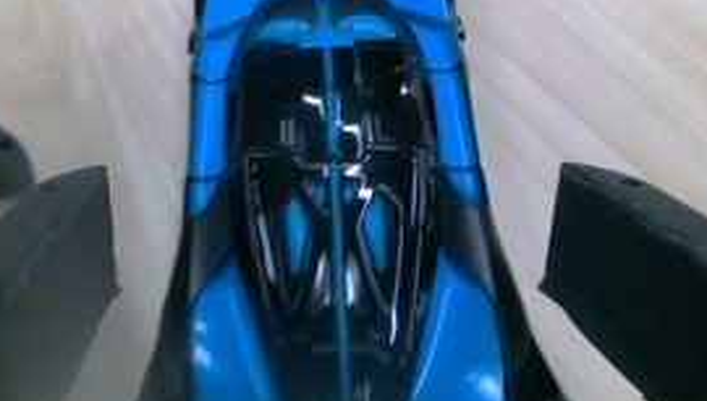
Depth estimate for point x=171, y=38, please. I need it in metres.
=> 0.163 metres
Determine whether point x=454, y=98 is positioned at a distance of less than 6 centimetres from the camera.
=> No
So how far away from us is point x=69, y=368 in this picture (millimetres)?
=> 76 millimetres
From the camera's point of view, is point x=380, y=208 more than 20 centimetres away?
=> No
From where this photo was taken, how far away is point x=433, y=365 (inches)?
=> 3.8 inches
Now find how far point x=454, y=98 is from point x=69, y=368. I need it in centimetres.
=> 9.0 centimetres
